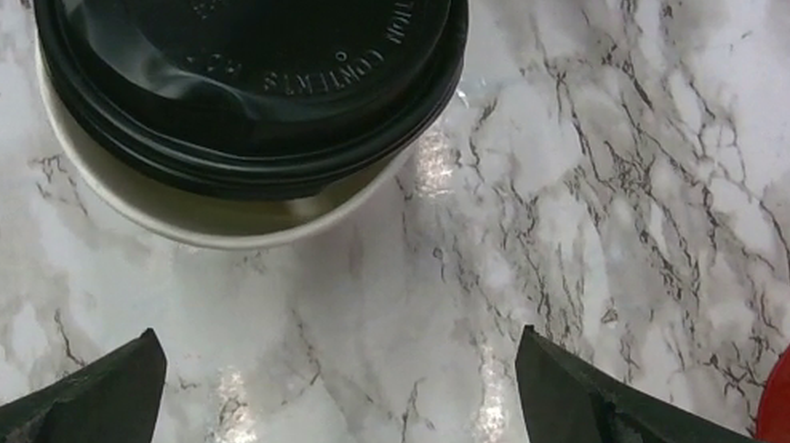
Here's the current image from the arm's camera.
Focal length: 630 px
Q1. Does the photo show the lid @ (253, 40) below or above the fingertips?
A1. In the photo, the lid @ (253, 40) is above the fingertips.

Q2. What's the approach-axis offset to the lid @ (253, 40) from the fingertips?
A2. About 2.6 centimetres along the axis.

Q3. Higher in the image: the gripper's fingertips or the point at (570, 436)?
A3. The gripper's fingertips are higher in the image.

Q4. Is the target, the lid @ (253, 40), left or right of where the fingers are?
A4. I'd say left.

